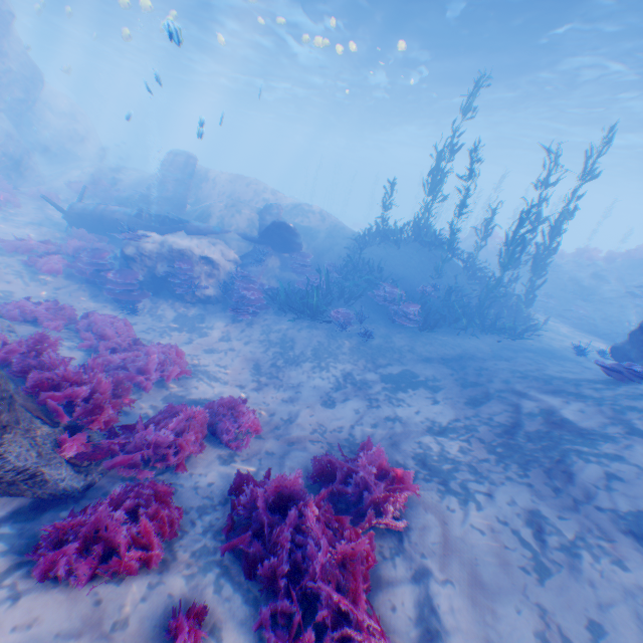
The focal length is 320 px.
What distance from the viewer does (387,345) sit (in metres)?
10.6

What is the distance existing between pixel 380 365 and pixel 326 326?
9.60ft

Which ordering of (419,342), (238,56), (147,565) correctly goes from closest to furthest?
(147,565), (419,342), (238,56)

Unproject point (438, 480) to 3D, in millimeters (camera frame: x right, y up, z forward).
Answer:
(1859, -2529, 5105)

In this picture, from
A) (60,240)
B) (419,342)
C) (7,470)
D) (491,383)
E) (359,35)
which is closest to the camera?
(7,470)

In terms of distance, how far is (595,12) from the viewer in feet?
44.5

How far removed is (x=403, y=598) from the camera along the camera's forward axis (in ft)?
11.4

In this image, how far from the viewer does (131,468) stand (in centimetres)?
446

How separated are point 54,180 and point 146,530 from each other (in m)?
26.4

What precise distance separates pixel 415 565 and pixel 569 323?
54.0 feet

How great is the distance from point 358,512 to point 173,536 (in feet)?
7.64

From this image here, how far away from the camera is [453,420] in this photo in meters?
6.72

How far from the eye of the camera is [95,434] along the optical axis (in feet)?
14.9

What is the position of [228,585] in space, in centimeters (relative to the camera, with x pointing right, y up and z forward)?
(-91, -259, 316)

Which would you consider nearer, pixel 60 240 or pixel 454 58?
pixel 60 240

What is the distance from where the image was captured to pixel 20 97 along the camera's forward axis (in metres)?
19.3

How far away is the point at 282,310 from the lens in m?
12.2

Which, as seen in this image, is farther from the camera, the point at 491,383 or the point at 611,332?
the point at 611,332

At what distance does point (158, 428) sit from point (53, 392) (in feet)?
4.74

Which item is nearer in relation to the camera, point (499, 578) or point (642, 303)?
point (499, 578)

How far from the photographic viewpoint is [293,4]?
1819cm

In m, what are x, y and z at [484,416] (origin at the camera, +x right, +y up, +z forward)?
(3.37, -1.96, 6.63)

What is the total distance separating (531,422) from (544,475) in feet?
4.79
